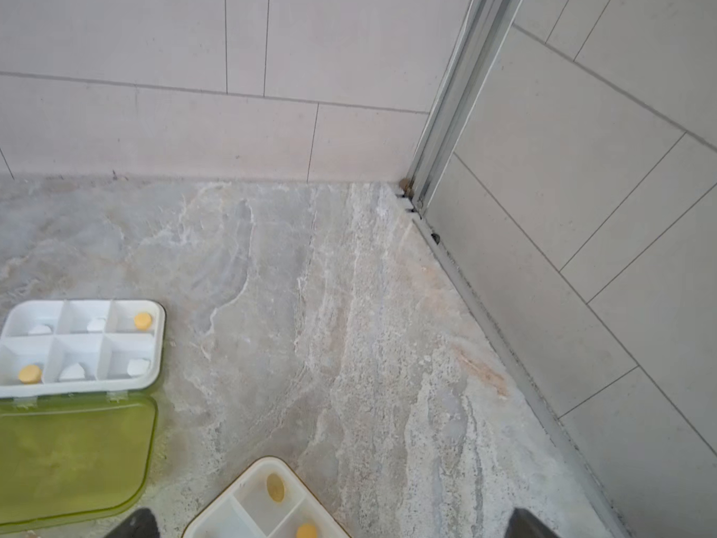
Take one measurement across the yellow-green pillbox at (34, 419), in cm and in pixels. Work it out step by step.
True span ~ 13.6 cm
Edge pixels: (26, 529), (44, 300)
Span in pixels = sqrt((44 - 26)**2 + (529 - 300)**2) = 230 px
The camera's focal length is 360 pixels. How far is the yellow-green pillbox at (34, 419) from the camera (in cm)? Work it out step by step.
Depth = focal length * true span / span in pixels = 360 * 13.6 / 230 = 21.3 cm
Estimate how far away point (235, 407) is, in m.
0.25
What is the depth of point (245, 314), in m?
0.30
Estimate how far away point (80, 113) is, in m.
0.33
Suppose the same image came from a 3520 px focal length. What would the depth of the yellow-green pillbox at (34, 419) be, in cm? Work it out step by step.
Depth = focal length * true span / span in pixels = 3520 * 13.6 / 230 = 208.1 cm
